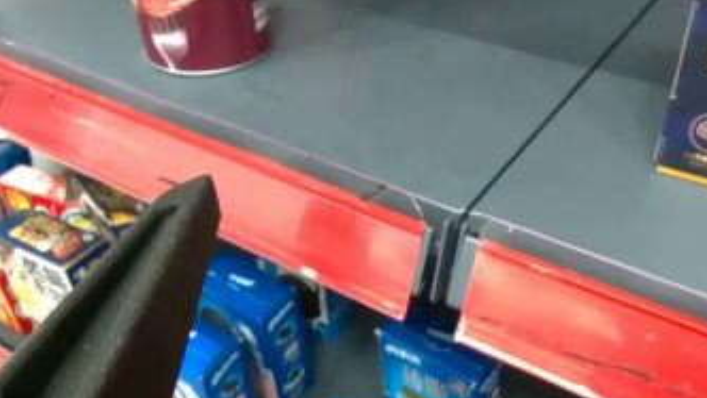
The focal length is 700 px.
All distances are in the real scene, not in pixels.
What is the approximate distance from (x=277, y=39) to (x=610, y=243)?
22.7 centimetres

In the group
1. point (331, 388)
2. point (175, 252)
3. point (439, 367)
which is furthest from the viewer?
point (331, 388)

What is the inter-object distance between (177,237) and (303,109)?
237 millimetres

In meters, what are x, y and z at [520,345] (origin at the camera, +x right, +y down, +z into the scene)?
(0.065, 0.056, 0.260)

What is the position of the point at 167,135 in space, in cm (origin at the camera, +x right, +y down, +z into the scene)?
(-8.6, -3.0, 34.2)

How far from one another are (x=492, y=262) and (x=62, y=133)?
0.247 meters

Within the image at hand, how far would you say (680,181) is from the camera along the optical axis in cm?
27.8

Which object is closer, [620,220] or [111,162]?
[620,220]

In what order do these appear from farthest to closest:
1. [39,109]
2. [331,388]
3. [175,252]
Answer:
[331,388] > [39,109] > [175,252]

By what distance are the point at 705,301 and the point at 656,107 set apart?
0.130m

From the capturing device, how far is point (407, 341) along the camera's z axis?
577mm

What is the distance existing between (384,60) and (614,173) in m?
0.144

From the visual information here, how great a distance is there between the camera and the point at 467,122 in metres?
0.321

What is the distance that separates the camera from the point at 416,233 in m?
0.279

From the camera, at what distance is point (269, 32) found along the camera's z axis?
38.7cm

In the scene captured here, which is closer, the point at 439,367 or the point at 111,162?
the point at 111,162

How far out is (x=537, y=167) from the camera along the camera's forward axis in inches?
11.44

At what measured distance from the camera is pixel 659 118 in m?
0.316

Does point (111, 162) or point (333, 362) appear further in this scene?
point (333, 362)

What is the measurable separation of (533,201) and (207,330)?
1.371 feet

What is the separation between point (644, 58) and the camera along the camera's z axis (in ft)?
1.194

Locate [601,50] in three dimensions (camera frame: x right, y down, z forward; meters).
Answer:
(0.137, -0.082, 0.373)

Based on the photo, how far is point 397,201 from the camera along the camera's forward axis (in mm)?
285
